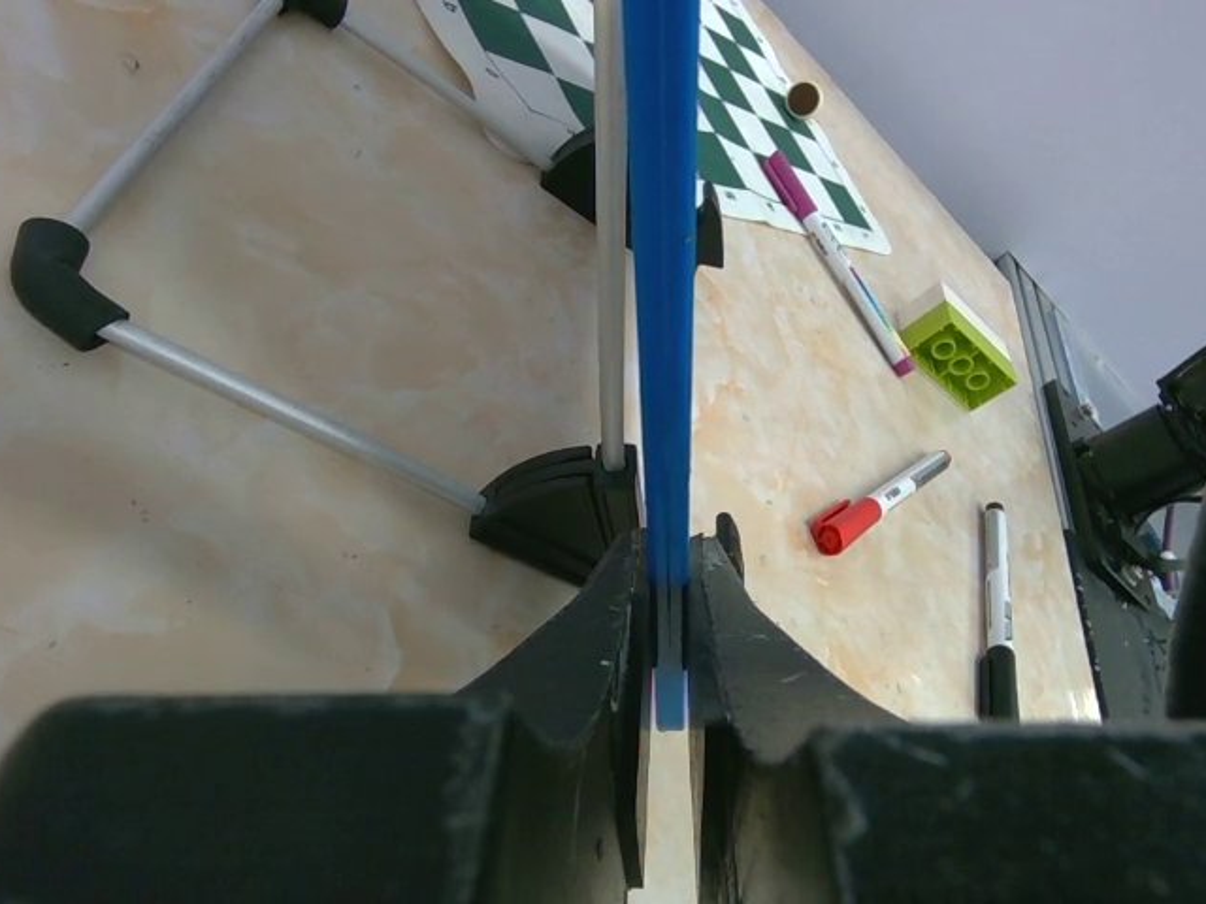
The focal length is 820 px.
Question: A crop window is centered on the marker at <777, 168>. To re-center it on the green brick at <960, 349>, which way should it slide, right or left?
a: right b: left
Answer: a

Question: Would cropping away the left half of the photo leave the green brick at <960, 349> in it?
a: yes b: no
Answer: a

